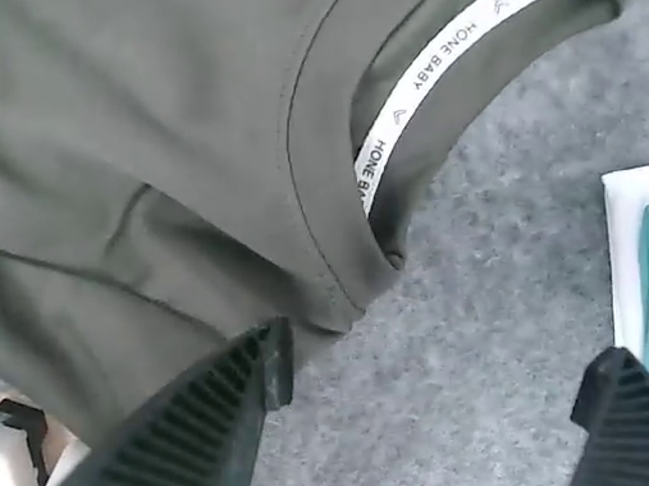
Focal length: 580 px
**Can you tell how far the spot at <621, 431> is from the camera (cm)? Leave out the unit.**
9.5

**Can you tell how far the spot at <339, 334> is from the camera (cm)? Leave out the unit.**
20.4

**Can you tell how far the spot at <306, 233> is from the camera (cm)? Leave out the unit.**
18.6

**Can you tell how far the spot at <319, 17> is from the camera (cm)? Leave out the unit.**
17.5

**Can you tell how far the spot at <526, 416> is from the camera (cm)? Leave out the unit.**
22.4

